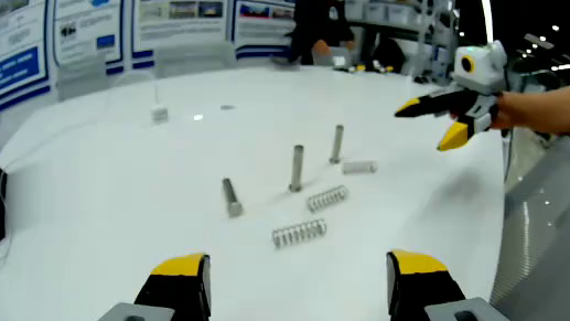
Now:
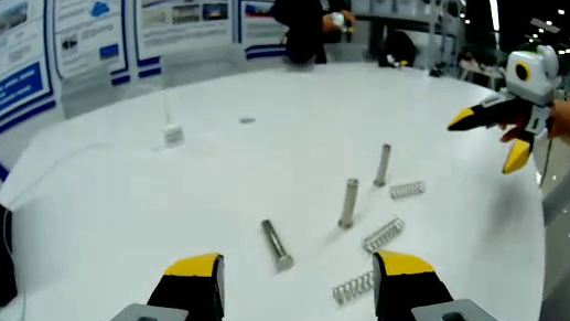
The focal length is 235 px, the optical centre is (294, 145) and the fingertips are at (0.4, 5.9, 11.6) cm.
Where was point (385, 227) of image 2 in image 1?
[329, 192]
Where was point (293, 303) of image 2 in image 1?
[238, 242]
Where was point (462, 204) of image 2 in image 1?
[412, 183]
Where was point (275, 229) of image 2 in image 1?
[232, 185]
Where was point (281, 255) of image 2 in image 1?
[233, 202]
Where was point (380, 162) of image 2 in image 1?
[335, 141]
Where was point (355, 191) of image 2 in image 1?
[301, 154]
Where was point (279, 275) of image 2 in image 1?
[231, 219]
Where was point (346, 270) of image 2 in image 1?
[287, 221]
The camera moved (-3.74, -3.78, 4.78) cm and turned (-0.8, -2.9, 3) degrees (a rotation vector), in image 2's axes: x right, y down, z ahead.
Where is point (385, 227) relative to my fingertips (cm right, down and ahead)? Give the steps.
Match in image 1: (329, 192)
Lens distortion: too large to triangulate
Depth: about 22.2 cm
Right of the camera: about 9.5 cm
Down from the camera: about 8.6 cm
Offset = (right, down, depth) - fingertips = (9.5, 8.6, 22.2) - (0.4, 5.9, 11.6) = (9.1, 2.7, 10.6) cm
Would the fingertips close on that exact spot? no
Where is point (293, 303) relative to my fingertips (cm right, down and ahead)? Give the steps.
Match in image 1: (238, 242)
Lens distortion: too large to triangulate
Depth: about 15.9 cm
Right of the camera: about -0.1 cm
Down from the camera: about 12.8 cm
Offset = (right, down, depth) - fingertips = (-0.1, 12.8, 15.9) - (0.4, 5.9, 11.6) = (-0.5, 6.9, 4.3) cm
Would the fingertips close on that exact spot? no
